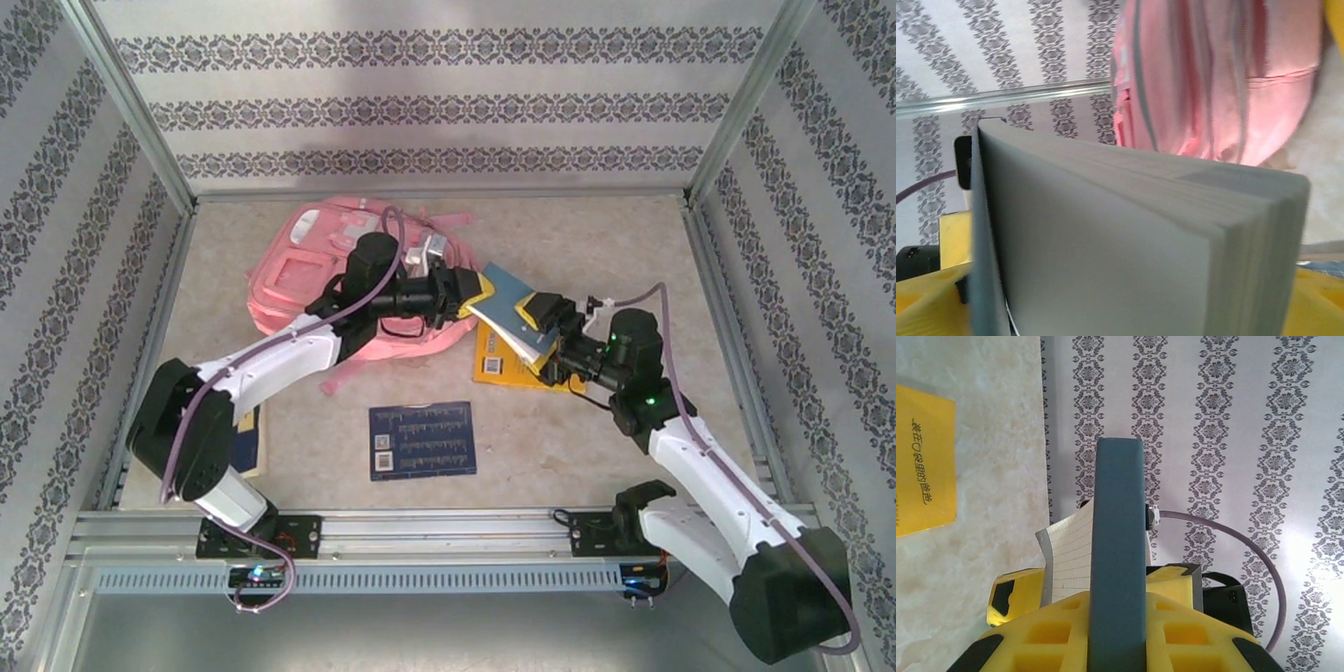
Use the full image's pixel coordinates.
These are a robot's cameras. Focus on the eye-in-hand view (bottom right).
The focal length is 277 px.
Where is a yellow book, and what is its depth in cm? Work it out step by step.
Pixel: (920, 462)
Edges: (926, 393), (926, 529)
Span in pixels = 529 − 393 = 136 px
Physical span ≈ 14.1 cm
Distance = focal length × physical span ÷ span in pixels = 277 × 14.1 ÷ 136 = 28.7 cm
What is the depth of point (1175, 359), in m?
0.555
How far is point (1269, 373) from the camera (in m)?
0.525
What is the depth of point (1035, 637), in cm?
7.0
